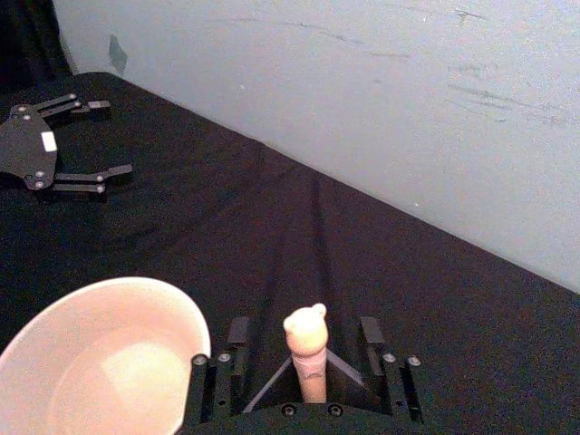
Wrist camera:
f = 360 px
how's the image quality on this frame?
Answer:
It's a bit grainy and soft, with dark areas losing detail, but the main objects are still readable.
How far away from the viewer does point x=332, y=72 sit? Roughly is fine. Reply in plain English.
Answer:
Its depth is about 41 cm.
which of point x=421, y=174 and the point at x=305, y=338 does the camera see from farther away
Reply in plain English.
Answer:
Probably point x=421, y=174.
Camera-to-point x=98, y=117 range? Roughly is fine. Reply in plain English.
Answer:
I'd say 33 cm.
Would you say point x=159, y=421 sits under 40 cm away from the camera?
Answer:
yes
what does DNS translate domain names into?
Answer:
IP addresses
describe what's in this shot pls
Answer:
A wrist or gripper camera view of a black cloth-covered surface against a scuffed pale wall, with a light pinkish tub at lower left, a small pink item with a rounded, eared top between the near gripper's jaws, and another black gripper at upper left.
